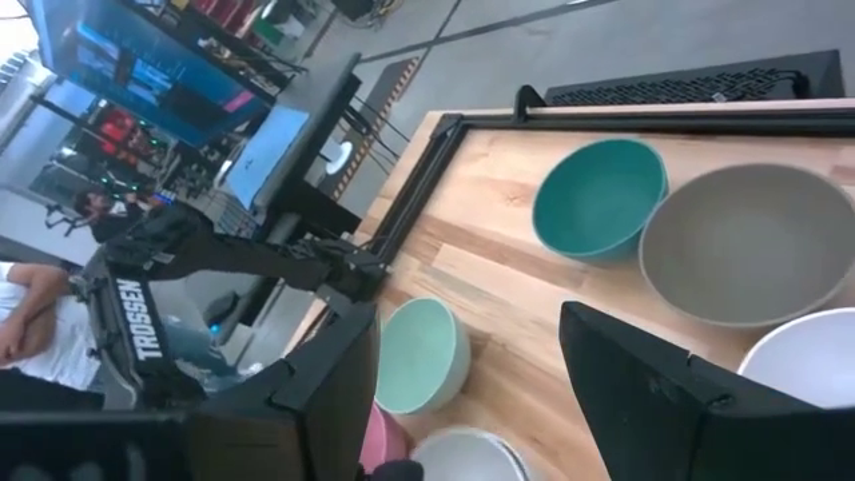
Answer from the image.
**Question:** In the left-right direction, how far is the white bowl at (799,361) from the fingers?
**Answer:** right 253 mm

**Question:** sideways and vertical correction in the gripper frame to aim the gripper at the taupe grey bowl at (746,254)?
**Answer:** right 273 mm and down 89 mm

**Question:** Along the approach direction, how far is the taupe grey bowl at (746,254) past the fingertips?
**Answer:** 260 mm

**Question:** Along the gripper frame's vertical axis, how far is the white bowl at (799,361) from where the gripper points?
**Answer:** down 130 mm

